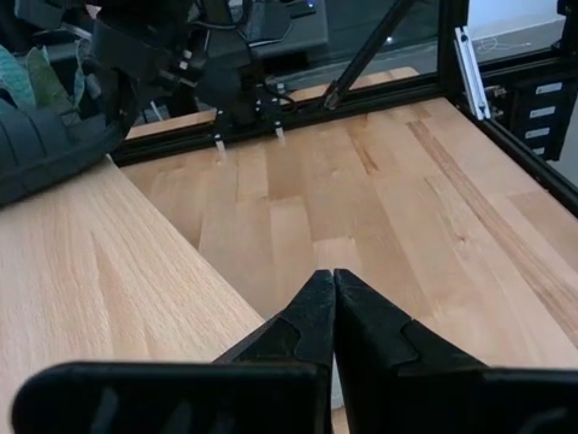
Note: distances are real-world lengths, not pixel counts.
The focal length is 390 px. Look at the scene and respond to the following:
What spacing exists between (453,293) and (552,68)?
53.5 cm

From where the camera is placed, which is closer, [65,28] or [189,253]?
[189,253]

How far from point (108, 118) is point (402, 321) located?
374 mm

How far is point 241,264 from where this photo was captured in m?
0.46

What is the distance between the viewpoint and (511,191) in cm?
46.3

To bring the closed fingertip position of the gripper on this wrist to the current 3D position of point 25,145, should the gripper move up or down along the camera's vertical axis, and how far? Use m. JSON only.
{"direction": "up", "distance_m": 0.083}

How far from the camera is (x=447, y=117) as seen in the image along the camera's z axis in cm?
63.6

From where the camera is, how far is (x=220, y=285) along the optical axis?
22.8cm

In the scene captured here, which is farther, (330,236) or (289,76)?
(289,76)

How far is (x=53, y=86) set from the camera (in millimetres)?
517

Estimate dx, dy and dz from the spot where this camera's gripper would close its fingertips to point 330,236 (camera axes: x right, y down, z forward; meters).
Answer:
(0.037, 0.003, 0.354)

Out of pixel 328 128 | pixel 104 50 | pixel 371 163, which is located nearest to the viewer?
pixel 104 50

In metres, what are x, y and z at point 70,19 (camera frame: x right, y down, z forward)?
(-0.180, -0.162, 0.324)

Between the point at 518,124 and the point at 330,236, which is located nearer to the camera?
the point at 330,236

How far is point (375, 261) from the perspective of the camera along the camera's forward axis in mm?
419

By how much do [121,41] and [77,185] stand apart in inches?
5.57

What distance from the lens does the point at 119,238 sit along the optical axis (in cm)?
28.6

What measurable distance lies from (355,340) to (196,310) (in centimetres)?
15.6

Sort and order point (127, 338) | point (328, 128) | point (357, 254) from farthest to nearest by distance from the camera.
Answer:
1. point (328, 128)
2. point (357, 254)
3. point (127, 338)

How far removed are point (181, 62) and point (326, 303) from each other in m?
0.31

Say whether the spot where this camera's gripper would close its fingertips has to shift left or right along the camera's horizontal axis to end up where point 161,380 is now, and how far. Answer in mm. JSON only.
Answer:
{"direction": "left", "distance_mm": 24}

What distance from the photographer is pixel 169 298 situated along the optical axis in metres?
0.23

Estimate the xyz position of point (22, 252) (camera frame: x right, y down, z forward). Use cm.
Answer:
(-20.2, 2.7, 29.7)

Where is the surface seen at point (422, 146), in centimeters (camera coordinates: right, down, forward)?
(20.0, -10.5, 58.1)

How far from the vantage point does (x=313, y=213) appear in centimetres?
50.3

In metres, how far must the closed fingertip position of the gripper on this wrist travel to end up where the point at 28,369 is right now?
0.19

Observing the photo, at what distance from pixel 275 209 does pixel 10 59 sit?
44.9cm
